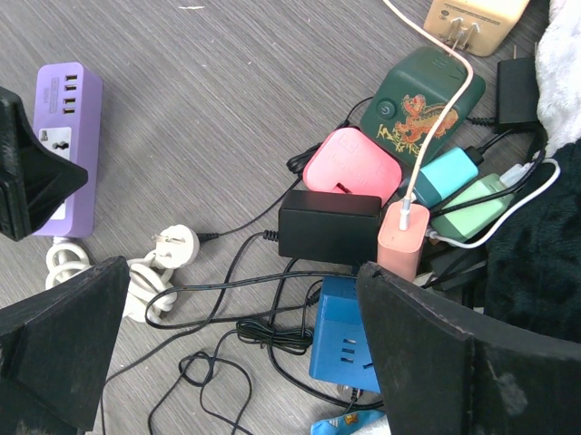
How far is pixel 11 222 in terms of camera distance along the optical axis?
23.8cm

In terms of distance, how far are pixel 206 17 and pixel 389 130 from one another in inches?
8.20

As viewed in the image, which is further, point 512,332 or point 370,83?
point 370,83

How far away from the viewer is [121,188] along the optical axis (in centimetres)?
35.0

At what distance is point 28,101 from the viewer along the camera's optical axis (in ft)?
1.22

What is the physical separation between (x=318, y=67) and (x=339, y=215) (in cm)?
14.6

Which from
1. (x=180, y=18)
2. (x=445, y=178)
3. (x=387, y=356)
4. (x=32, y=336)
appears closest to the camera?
(x=32, y=336)

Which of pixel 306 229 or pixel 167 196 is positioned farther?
pixel 167 196

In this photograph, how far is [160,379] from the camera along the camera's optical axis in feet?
1.07

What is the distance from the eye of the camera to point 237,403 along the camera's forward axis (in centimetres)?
31.8

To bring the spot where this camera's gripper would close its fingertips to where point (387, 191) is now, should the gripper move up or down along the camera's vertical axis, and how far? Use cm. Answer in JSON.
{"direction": "up", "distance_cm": 4.0}

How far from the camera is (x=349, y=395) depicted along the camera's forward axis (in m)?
0.31

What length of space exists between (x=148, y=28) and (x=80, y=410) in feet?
1.19

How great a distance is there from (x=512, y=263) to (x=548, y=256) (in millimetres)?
21

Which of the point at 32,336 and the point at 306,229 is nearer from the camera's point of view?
the point at 32,336

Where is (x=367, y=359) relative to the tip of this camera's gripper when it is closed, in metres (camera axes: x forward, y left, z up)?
(0.106, -0.067, -0.070)

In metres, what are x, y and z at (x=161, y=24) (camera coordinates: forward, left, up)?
(0.364, 0.124, 0.184)

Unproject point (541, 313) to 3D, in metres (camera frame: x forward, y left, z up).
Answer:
(0.217, -0.130, -0.050)

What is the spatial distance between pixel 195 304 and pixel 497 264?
22.6cm

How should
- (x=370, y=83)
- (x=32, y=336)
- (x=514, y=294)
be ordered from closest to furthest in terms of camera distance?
(x=32, y=336), (x=514, y=294), (x=370, y=83)

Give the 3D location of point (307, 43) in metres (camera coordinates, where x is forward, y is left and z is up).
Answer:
(0.347, -0.014, 0.153)

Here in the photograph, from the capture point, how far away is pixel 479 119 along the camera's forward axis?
315 millimetres

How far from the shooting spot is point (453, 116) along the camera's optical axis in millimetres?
255

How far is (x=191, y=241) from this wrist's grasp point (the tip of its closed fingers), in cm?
15.2

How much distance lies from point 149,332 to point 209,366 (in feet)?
0.20

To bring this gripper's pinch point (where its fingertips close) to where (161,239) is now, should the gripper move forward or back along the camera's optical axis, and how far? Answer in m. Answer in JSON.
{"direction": "forward", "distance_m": 0.140}

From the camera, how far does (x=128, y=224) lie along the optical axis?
0.34 metres
